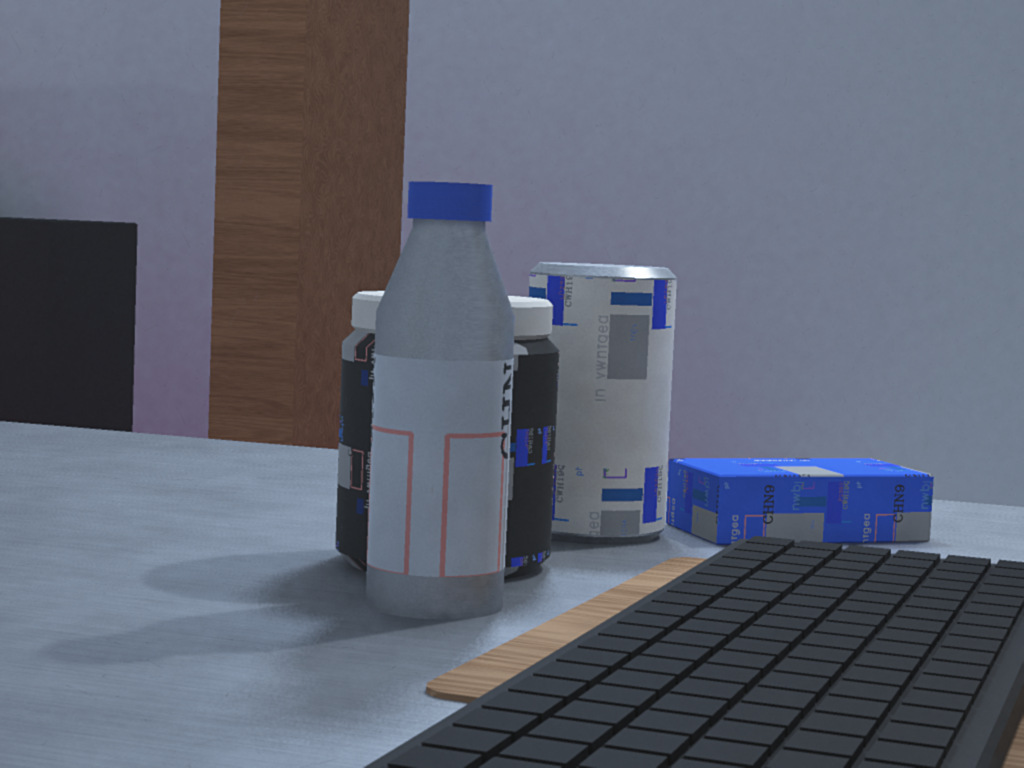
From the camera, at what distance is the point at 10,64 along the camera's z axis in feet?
12.973

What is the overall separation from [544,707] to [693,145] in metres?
4.640

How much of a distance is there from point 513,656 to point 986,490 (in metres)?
5.429

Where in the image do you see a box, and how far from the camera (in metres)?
(799, 500), 0.844 metres

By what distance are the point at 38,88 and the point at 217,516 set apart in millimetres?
3331

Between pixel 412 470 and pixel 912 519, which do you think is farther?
pixel 912 519

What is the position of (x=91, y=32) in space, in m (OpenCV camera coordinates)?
(-0.911, -0.761, 4.048)

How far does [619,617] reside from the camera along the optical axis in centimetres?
59.1

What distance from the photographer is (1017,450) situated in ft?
19.277

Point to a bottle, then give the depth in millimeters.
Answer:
(441, 415), 646 millimeters

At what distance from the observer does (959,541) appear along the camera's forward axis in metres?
0.873

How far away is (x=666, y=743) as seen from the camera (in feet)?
1.431

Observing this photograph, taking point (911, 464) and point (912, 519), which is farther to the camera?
point (911, 464)

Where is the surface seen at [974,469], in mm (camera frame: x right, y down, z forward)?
(1428, 264, 5771)

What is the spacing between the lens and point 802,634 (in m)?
0.570

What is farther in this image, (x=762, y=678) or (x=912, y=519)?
(x=912, y=519)

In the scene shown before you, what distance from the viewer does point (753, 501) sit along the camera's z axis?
83.7cm

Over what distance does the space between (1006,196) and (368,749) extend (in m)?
5.517

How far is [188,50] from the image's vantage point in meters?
4.179
